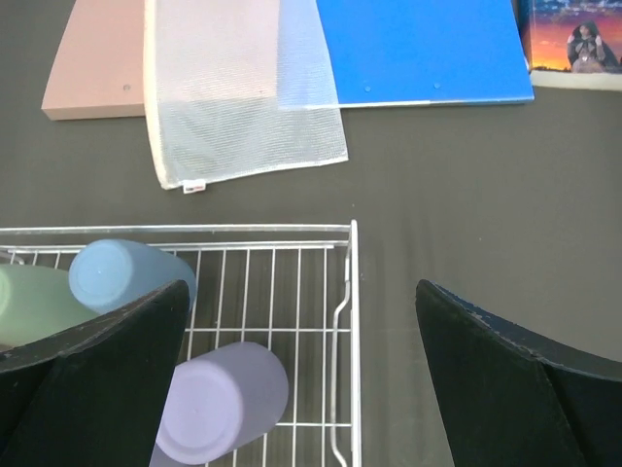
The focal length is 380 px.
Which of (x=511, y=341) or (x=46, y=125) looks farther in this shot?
(x=46, y=125)

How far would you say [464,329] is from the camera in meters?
0.104

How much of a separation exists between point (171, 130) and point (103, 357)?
0.432 meters

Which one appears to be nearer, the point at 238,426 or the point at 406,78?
the point at 238,426

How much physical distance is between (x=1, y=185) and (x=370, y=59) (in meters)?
0.505

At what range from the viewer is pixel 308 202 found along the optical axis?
455 millimetres

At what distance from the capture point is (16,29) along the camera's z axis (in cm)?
56.0

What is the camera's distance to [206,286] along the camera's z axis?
1.420 ft

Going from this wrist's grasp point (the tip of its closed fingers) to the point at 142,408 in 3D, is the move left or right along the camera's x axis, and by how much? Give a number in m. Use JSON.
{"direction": "left", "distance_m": 0.044}

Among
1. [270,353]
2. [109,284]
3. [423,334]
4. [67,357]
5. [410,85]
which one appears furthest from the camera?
[410,85]

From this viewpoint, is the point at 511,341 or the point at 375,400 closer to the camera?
the point at 511,341

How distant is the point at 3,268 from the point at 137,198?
0.193 metres

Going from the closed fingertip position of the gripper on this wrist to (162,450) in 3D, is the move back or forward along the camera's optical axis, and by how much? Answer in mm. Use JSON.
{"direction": "forward", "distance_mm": 92}

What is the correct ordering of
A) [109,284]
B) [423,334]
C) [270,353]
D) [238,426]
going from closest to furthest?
[423,334]
[238,426]
[109,284]
[270,353]

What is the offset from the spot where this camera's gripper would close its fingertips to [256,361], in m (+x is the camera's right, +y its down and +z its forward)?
(-0.040, 0.080, 0.157)

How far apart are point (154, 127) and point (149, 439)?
0.433 m

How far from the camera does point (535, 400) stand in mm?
72

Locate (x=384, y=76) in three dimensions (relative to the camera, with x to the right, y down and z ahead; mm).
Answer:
(94, -204, 483)

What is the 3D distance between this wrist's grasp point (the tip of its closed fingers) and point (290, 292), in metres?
0.280

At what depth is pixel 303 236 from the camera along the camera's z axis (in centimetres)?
44.4

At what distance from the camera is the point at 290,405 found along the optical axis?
389 millimetres

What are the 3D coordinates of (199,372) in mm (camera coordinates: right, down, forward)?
(-70, 85, 239)

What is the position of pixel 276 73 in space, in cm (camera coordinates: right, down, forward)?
(-4.4, -20.9, 48.7)

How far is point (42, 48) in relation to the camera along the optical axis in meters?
0.548

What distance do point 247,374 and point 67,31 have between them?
0.556 meters

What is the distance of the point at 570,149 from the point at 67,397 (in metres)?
0.544

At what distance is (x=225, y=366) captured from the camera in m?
0.248
